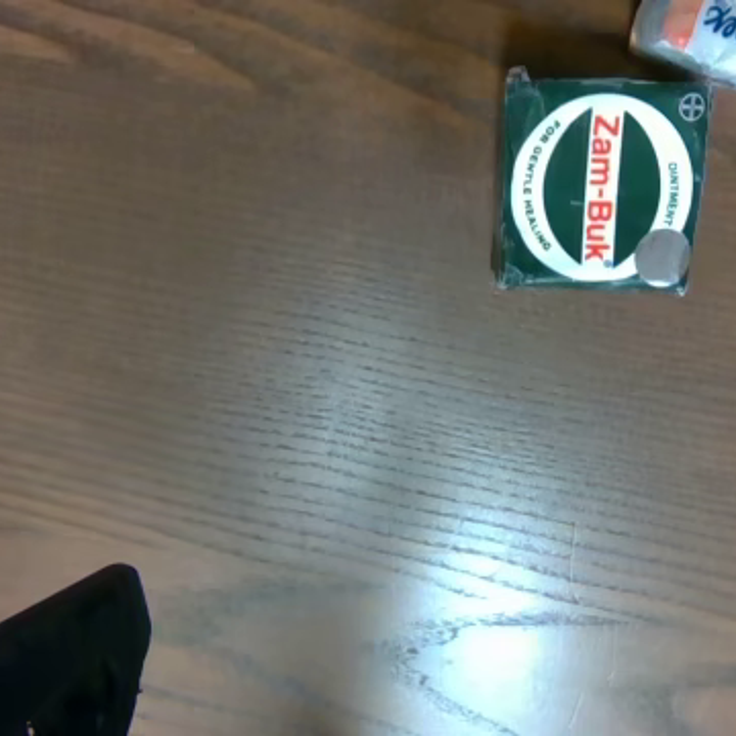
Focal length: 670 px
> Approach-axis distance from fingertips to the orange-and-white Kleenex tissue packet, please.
138 mm.
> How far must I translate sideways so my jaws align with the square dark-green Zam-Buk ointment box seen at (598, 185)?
Right: 42 mm.
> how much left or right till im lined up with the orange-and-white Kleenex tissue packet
Right: 78 mm.
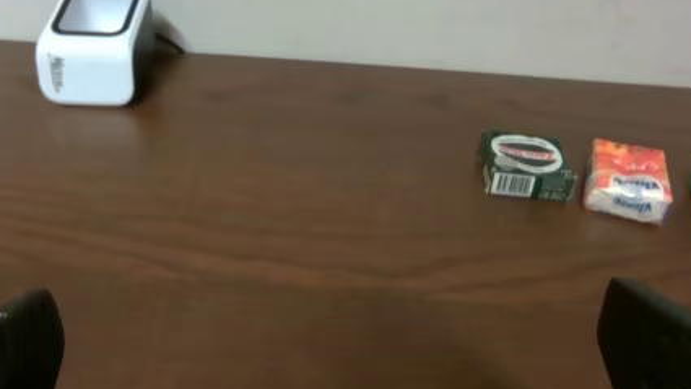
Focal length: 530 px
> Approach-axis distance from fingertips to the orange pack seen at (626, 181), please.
274 mm.
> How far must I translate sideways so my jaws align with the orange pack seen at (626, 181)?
Right: 228 mm.
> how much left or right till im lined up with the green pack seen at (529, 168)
Right: 156 mm.
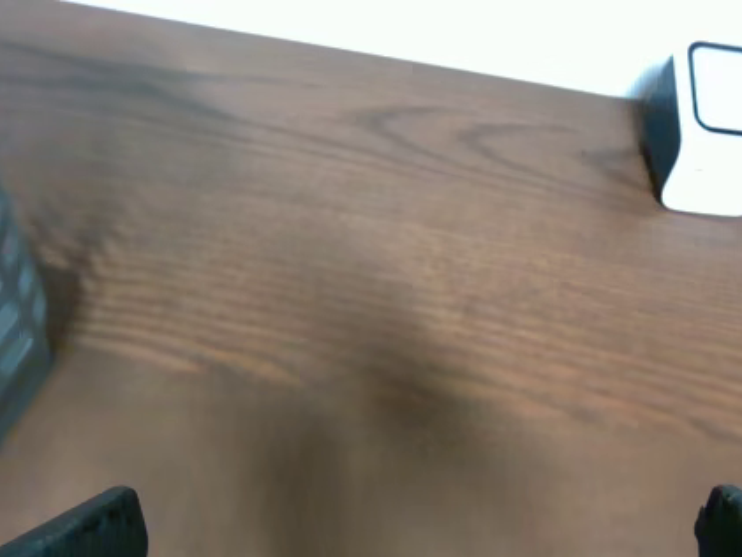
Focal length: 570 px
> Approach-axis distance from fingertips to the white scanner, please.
366 mm.
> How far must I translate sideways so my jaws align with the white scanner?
Right: 218 mm.
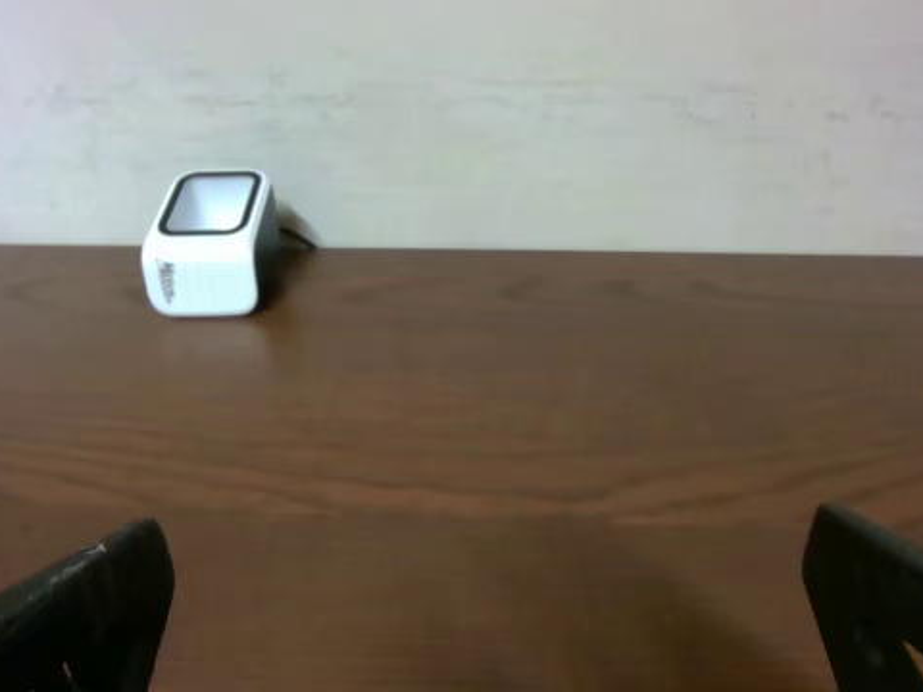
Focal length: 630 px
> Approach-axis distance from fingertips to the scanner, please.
388 mm.
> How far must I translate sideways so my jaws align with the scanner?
Left: 202 mm.
